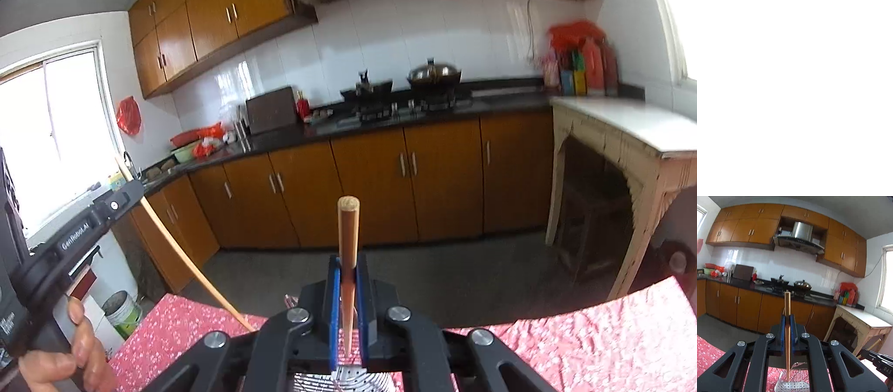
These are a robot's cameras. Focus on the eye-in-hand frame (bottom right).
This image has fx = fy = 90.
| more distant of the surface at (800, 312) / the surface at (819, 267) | surface at (819, 267) |
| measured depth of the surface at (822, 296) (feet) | 6.2 |
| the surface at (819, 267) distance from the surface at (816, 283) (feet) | 1.1 |
